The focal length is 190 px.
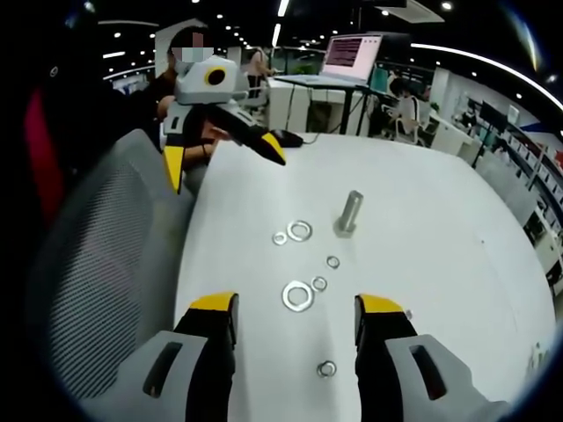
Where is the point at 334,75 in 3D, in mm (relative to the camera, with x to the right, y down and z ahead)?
(207, -618, 634)

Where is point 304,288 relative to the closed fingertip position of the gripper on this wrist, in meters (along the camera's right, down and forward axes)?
(0.016, 0.022, 0.075)

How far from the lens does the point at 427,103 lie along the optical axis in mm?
1785

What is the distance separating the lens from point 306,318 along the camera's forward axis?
17.5 cm

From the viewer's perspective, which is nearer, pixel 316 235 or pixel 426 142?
pixel 316 235

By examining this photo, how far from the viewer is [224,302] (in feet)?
0.293

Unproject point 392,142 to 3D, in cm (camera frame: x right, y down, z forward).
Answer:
(38.8, -26.8, 57.4)

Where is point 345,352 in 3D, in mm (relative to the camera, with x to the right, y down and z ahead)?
(59, 141, 146)

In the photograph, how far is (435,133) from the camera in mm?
2005

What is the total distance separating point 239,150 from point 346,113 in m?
0.625

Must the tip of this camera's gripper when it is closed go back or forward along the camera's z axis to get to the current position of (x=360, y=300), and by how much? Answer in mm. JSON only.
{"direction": "back", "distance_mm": 32}

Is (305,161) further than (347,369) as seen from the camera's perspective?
Yes

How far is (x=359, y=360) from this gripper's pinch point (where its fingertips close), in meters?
0.070

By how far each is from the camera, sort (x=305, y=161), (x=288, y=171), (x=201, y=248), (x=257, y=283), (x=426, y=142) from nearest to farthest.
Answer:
(x=257, y=283), (x=201, y=248), (x=288, y=171), (x=305, y=161), (x=426, y=142)

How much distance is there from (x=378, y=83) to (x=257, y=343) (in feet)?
6.289

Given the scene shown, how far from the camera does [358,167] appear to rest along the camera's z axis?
0.403 meters

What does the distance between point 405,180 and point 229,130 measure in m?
0.401

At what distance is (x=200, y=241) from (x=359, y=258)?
218 millimetres

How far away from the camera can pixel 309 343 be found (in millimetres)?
156

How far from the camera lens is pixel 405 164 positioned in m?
0.453

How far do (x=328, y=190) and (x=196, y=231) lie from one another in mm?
234

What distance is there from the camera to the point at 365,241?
25.3cm

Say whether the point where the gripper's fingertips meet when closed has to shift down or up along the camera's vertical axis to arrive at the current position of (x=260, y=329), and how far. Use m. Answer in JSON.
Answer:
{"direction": "down", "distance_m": 0.055}

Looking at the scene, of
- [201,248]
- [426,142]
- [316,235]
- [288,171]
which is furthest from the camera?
[426,142]

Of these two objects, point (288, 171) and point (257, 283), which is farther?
point (288, 171)

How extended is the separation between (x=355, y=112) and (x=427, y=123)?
4.756ft

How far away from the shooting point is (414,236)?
26.2cm
